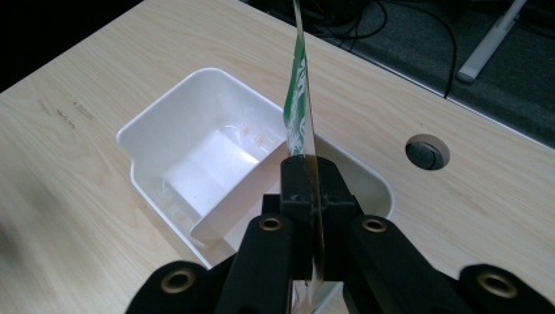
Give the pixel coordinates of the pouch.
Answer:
(299, 109)

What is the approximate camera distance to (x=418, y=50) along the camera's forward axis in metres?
1.285

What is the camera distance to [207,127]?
35.2 cm

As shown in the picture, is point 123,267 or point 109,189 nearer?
point 123,267

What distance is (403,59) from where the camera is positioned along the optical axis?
1.271 metres

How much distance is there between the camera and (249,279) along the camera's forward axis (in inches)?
2.09

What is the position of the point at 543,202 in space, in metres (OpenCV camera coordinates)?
(0.274, 0.047, 0.291)

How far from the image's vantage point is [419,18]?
54.20 inches

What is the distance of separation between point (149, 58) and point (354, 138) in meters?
0.339

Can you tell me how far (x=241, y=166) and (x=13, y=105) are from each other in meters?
0.375

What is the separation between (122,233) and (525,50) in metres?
1.645

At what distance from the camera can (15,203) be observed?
347 mm

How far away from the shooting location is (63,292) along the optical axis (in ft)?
0.959

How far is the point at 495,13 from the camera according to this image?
4.402 feet

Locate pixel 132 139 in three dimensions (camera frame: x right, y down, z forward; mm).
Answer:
(-142, -17, 280)

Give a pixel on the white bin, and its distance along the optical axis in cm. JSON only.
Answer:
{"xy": [157, 134], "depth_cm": 30.0}

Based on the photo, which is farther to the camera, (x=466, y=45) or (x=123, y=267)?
(x=466, y=45)

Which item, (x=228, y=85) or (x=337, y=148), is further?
(x=228, y=85)

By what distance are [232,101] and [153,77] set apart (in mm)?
175
